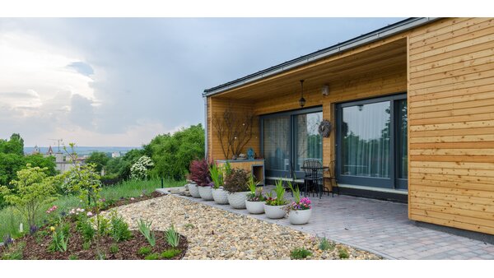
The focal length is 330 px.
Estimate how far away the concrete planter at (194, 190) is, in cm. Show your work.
Opposite edges: (192, 183), (195, 197)
Real size ≈ 34.9 cm
Apparent size = √((195 − 192)² + (197 − 183)²) = 14 px
Distance from the camera = focal length × real size / apparent size = 330 × 34.9 / 14 = 822.6 cm
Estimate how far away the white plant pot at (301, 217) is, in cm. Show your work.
Opposite edges: (287, 218), (311, 216)
Real size ≈ 34.4 cm
Apparent size = √((311 − 287)² + (218 − 216)²) = 24 px
Distance from the camera = focal length × real size / apparent size = 330 × 34.4 / 24 = 473.0 cm
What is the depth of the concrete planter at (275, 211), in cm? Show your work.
Opposite edges: (264, 211), (286, 212)
Real size ≈ 35.4 cm
Apparent size = √((286 − 264)² + (212 − 211)²) = 22 px
Distance from the camera = focal length × real size / apparent size = 330 × 35.4 / 22 = 531.0 cm
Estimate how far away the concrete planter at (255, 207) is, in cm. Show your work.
Opposite edges: (245, 205), (264, 205)
Real size ≈ 32.8 cm
Apparent size = 264 − 245 = 19 px
Distance from the camera = focal length × real size / apparent size = 330 × 32.8 / 19 = 569.7 cm
